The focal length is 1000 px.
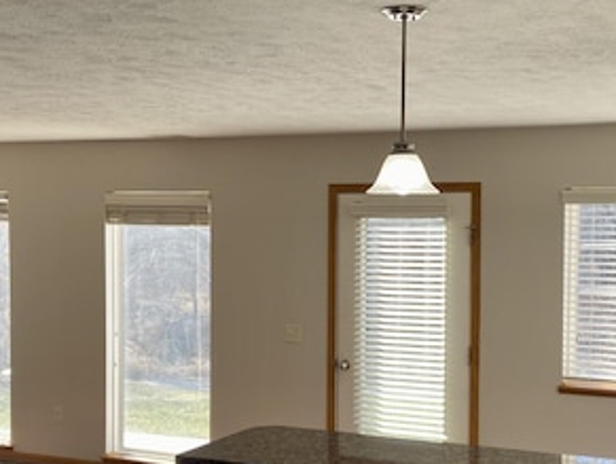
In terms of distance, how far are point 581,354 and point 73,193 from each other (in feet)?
12.4

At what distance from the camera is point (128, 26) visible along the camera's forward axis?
3.18 m

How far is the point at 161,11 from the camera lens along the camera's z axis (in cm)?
295

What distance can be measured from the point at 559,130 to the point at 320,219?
163 cm

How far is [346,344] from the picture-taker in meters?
6.33

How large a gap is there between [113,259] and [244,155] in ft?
4.26

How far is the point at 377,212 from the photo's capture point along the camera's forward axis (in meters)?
6.23

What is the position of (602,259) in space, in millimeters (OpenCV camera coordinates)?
(1673, 156, 5598)

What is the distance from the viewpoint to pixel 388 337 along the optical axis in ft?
20.3

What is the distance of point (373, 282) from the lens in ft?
20.5

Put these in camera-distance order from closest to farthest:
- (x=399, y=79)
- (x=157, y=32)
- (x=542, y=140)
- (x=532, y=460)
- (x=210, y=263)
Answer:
(x=532, y=460) → (x=157, y=32) → (x=399, y=79) → (x=542, y=140) → (x=210, y=263)

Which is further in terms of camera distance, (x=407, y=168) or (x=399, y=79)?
(x=399, y=79)

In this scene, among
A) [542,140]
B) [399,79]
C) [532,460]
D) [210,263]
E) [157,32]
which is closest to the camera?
[532,460]

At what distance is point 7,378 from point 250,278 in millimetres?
2286

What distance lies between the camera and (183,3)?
2836mm

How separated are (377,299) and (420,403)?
27.4 inches

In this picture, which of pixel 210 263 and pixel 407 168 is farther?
pixel 210 263

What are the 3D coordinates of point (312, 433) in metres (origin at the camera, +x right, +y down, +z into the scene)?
(0.01, 0.63, 3.09)

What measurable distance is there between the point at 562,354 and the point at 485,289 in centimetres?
59

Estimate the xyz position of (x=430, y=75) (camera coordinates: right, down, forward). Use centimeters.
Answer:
(49, -61, 397)

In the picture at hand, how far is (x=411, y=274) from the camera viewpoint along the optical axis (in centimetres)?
613

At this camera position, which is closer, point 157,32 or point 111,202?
point 157,32

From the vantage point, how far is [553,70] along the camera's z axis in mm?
3812
